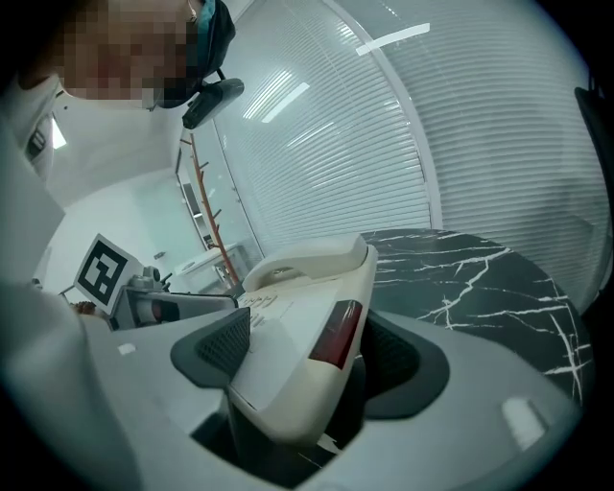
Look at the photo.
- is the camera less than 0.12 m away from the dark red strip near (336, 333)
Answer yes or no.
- Yes.
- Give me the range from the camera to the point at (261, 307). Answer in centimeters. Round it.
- 11 cm.
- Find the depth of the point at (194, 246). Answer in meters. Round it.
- 2.41 m.
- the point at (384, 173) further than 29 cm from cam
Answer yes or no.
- Yes.
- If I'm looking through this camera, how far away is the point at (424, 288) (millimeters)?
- 213 mm.
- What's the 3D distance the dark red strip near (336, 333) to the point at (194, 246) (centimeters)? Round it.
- 320 cm.
